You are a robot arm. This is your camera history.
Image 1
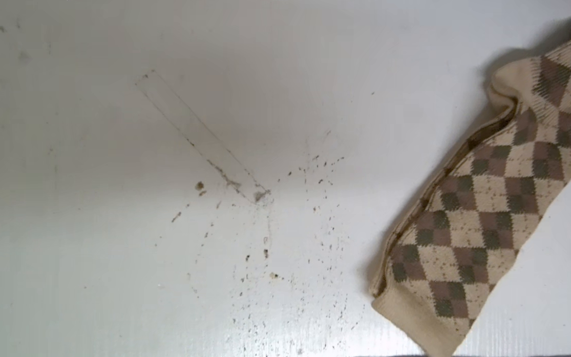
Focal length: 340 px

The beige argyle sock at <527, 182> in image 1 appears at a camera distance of 21.3 cm.
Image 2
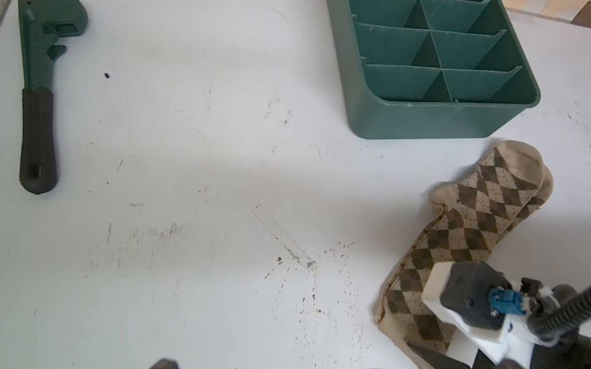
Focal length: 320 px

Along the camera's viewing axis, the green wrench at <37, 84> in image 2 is 36.7 cm out.
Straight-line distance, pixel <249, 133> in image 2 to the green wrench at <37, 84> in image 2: 21.1 cm.
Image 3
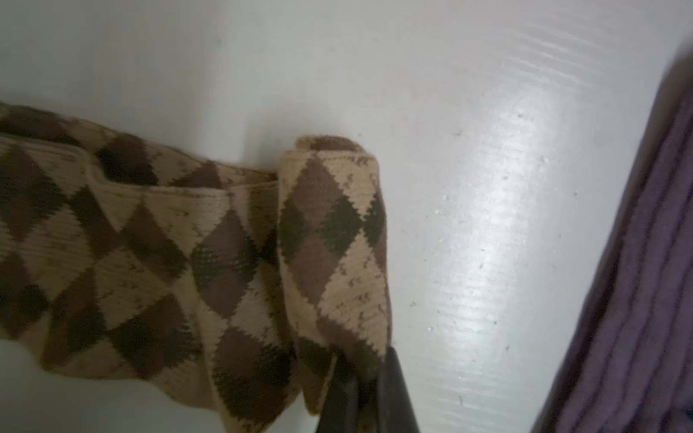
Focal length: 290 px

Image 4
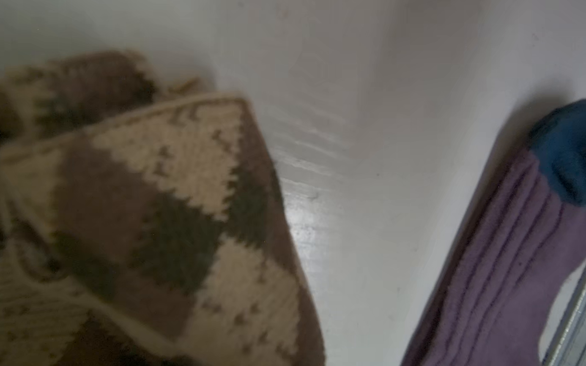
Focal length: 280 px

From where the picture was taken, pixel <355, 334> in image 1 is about 20.9 cm away.
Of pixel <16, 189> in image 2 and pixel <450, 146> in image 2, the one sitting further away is pixel <450, 146> in image 2.
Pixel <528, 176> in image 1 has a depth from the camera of 21.3 cm.
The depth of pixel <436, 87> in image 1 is 21.7 cm.
